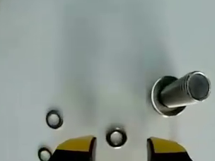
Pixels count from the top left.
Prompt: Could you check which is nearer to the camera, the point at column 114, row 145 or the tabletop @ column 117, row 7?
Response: the point at column 114, row 145

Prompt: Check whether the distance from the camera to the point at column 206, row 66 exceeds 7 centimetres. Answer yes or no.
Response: yes

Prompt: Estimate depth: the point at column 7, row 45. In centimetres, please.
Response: about 16.8 centimetres

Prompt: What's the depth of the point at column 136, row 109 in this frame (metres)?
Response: about 0.140 metres

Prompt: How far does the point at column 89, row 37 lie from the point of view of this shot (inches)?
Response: about 6.3 inches

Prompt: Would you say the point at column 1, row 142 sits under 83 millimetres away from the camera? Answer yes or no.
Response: no

